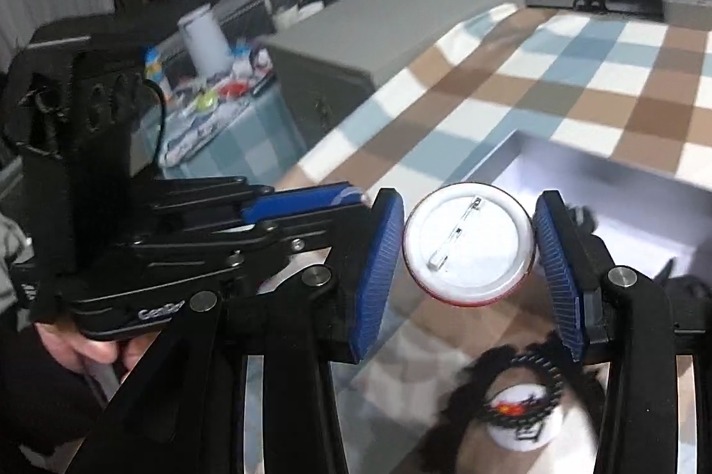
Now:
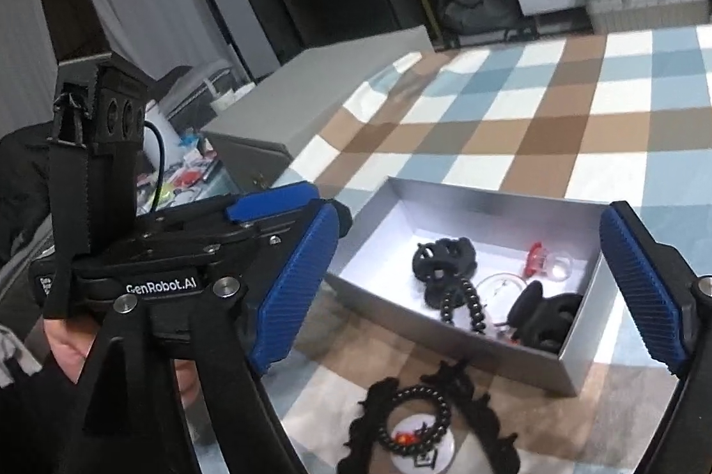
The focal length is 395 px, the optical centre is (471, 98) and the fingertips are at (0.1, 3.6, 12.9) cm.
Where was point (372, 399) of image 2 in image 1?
[483, 367]
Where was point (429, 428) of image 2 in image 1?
[537, 400]
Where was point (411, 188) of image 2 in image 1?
[532, 146]
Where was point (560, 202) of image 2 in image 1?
[684, 186]
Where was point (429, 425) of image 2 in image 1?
[538, 396]
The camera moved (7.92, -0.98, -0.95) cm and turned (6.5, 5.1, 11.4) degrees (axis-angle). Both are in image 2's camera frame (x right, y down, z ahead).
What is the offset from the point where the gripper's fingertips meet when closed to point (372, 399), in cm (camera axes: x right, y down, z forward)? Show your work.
In image 1: (483, 367)
Lens distortion: too large to triangulate
Depth: about 17.7 cm
Right of the camera: about -5.8 cm
Down from the camera: about 17.7 cm
From the fingertips = (right, down, depth) - fingertips = (-5.8, 17.7, 17.7) - (0.1, 3.6, 12.9) = (-5.9, 14.1, 4.8) cm
Would closing now pinch that exact spot? no
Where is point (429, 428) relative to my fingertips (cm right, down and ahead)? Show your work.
In image 1: (537, 400)
Lens distortion: too large to triangulate
Depth: about 16.1 cm
Right of the camera: about -2.3 cm
Down from the camera: about 18.4 cm
From the fingertips = (right, down, depth) - fingertips = (-2.3, 18.4, 16.1) - (0.1, 3.6, 12.9) = (-2.4, 14.8, 3.2) cm
Would closing now pinch that exact spot? no
